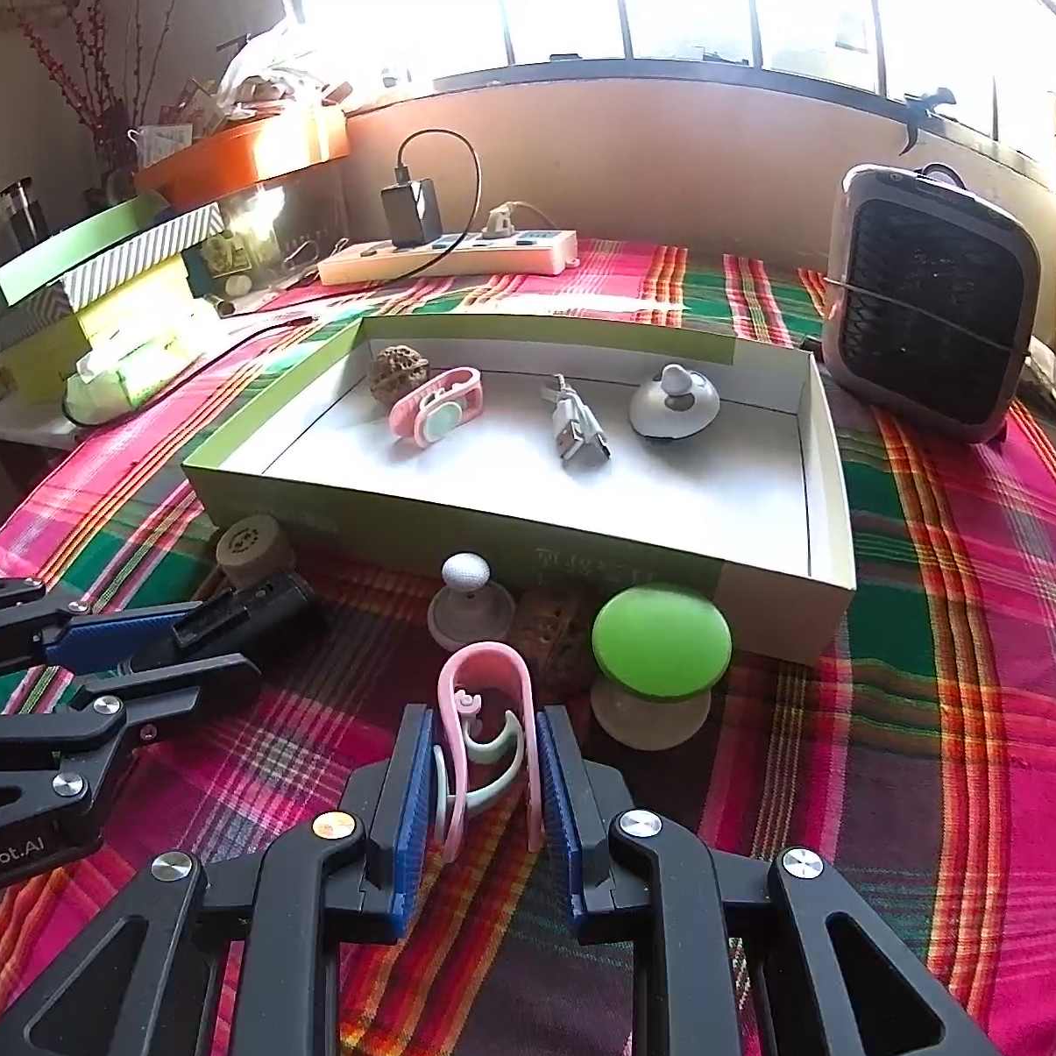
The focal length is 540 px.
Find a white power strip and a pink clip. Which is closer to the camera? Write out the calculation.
White power strip: at (528, 253), depth: about 38.7 cm
Pink clip: at (450, 400), depth: about 23.2 cm
Depths: 23.2 < 38.7
Closer to the camera: pink clip
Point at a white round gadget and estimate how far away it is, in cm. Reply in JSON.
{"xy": [680, 403], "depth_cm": 20.1}
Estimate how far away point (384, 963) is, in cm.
10.4
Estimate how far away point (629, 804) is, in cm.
8.2
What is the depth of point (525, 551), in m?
0.15
